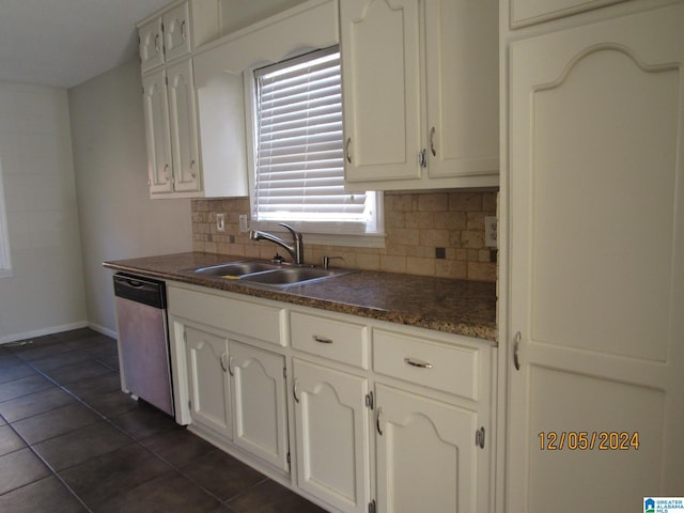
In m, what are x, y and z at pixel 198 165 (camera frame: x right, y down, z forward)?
(-0.87, -0.55, 3.05)

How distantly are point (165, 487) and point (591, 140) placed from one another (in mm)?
2256

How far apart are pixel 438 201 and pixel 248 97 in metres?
1.62

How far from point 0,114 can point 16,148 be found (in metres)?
0.31

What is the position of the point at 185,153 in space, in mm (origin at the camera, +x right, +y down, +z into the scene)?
(-970, -639, 3131)

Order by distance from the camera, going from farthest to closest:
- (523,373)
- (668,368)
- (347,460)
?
1. (347,460)
2. (523,373)
3. (668,368)

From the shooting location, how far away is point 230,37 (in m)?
2.61

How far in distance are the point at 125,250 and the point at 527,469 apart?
400 cm

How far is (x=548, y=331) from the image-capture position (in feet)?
4.33

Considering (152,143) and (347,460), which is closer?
(347,460)

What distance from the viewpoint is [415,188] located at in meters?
1.90

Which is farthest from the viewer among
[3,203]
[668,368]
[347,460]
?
[3,203]

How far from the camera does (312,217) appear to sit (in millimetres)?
2941

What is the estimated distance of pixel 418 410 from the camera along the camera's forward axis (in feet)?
5.38

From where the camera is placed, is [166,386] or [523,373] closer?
[523,373]

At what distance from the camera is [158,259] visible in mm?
3377

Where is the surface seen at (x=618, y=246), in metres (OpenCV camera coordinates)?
(0.65, -0.02, 1.19)

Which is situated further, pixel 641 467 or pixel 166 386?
pixel 166 386

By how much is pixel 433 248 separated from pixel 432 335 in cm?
75

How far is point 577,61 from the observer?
1.21m

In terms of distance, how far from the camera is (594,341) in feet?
4.10

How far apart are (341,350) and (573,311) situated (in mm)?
844

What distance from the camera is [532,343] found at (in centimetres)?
135
